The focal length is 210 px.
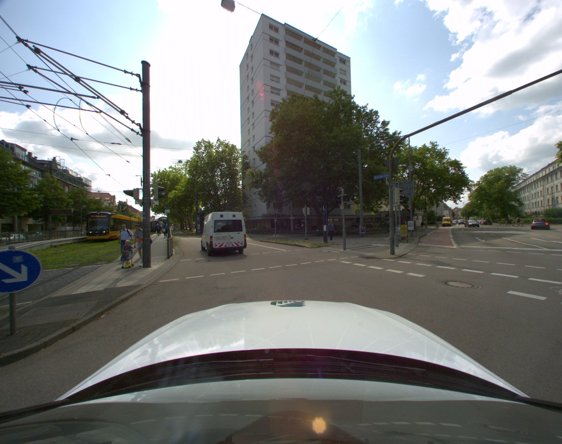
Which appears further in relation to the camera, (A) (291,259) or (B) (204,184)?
(B) (204,184)

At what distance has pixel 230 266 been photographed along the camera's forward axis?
8.38 metres

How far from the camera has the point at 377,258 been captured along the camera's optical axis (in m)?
9.37

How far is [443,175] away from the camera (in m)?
38.1

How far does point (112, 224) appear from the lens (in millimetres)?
25033

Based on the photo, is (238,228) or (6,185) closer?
(238,228)

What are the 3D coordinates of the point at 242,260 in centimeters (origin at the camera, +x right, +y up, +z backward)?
(-204, -186, -1006)

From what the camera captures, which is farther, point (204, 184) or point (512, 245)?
point (204, 184)

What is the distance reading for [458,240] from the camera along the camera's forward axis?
17438 millimetres

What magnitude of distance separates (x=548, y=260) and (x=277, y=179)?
83.2ft

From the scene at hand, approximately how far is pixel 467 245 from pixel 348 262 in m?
10.5

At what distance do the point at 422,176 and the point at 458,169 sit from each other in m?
5.31

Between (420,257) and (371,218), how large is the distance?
48845mm

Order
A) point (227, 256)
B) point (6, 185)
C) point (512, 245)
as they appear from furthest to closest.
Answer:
point (6, 185)
point (512, 245)
point (227, 256)

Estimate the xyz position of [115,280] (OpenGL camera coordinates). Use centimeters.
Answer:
(-515, -179, -637)

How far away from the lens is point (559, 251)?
381 inches

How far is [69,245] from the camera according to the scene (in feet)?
66.9

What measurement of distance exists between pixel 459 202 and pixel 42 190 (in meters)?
78.9

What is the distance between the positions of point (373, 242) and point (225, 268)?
1113 cm

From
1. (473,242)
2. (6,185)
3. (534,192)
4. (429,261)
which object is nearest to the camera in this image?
(429,261)

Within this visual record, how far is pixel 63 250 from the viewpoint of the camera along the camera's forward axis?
16.9 meters

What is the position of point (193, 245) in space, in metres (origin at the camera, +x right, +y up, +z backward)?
(-8.23, -2.17, -18.85)

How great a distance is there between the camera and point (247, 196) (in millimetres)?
54587
